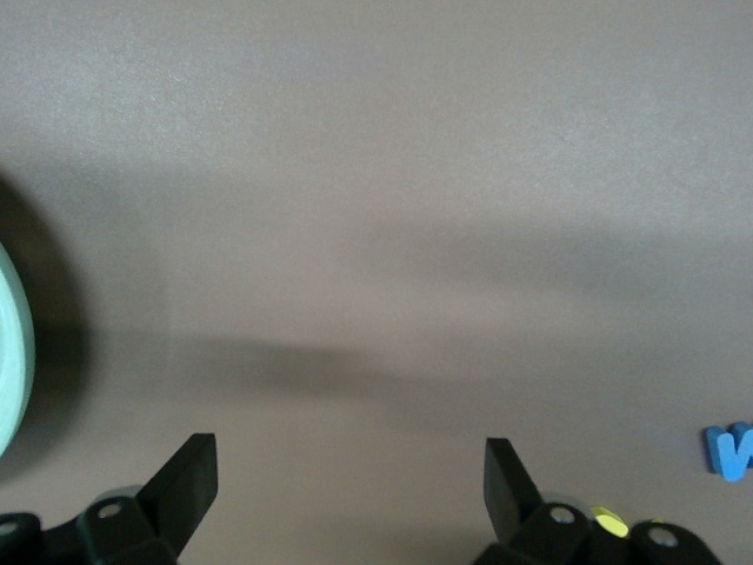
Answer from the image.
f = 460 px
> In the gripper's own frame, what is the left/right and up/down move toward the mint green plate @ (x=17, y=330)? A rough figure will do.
15 centimetres to the left, 4 centimetres up
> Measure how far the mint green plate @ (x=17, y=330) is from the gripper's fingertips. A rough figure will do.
approx. 15 centimetres
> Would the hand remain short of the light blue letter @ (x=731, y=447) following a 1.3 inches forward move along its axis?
yes
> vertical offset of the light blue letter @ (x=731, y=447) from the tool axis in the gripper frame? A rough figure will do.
3 centimetres down
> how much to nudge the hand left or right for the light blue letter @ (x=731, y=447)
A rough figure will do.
20 centimetres to the right
